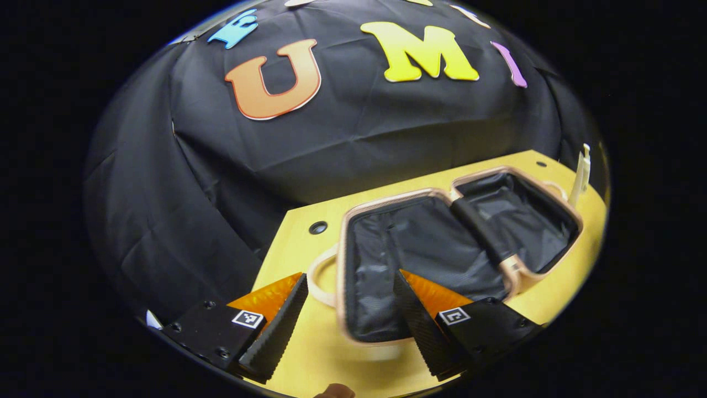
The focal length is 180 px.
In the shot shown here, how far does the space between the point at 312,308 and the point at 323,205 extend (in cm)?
35.2

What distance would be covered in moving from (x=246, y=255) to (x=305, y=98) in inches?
23.52

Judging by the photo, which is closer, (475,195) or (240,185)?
(475,195)

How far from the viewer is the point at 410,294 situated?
0.310 ft

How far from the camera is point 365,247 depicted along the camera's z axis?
279 millimetres

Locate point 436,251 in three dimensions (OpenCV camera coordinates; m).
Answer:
(0.125, 0.085, 0.231)

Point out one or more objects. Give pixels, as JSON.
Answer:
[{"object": "wooden desk", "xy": [310, 259]}]

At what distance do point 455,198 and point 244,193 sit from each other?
0.595 meters

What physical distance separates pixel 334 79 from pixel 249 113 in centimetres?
26.5

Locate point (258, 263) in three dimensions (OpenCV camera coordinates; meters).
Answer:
(-0.349, 0.261, 0.544)

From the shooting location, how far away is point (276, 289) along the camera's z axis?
10.1cm

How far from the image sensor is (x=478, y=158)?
0.472 meters

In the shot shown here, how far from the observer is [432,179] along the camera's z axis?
19.67 inches

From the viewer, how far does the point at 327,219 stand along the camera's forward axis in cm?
45.6

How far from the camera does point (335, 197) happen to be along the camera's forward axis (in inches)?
21.37

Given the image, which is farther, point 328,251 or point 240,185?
point 240,185

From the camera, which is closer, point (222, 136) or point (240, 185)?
point (222, 136)

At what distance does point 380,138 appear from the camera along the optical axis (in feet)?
1.449
